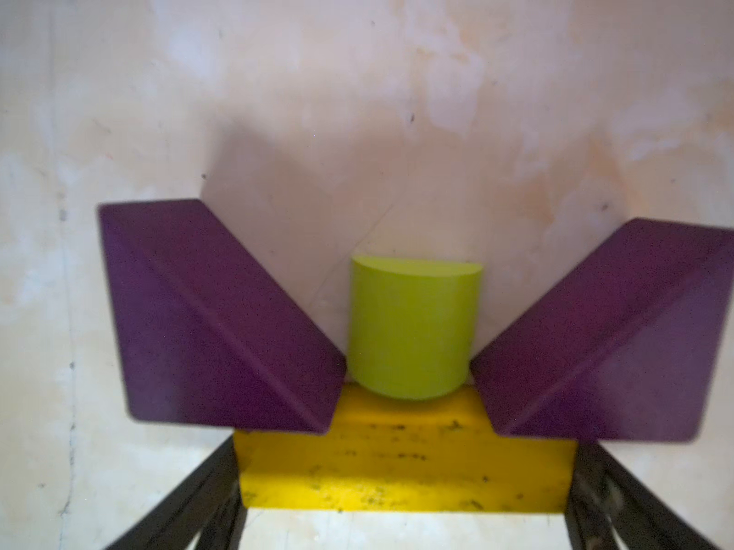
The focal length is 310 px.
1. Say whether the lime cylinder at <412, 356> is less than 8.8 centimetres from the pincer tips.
yes
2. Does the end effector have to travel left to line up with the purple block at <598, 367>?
no
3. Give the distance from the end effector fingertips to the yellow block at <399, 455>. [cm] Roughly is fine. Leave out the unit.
2
